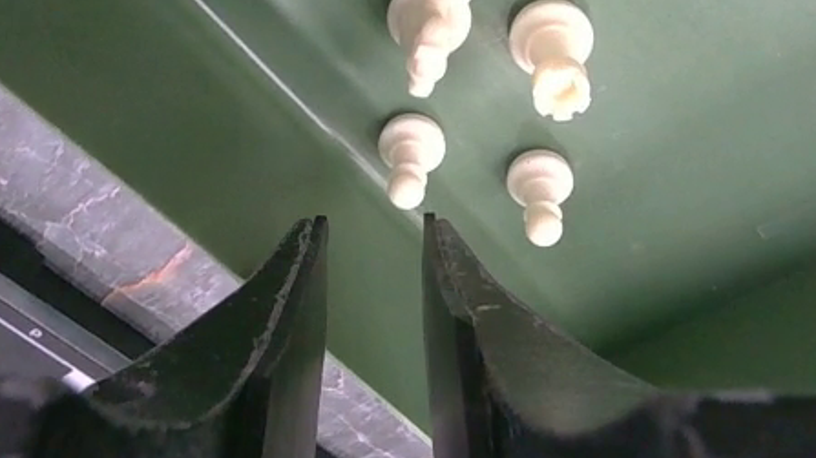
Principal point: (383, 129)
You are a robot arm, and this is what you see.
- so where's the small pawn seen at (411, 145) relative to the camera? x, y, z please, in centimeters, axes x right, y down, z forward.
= (0.7, 0.4, 18.6)
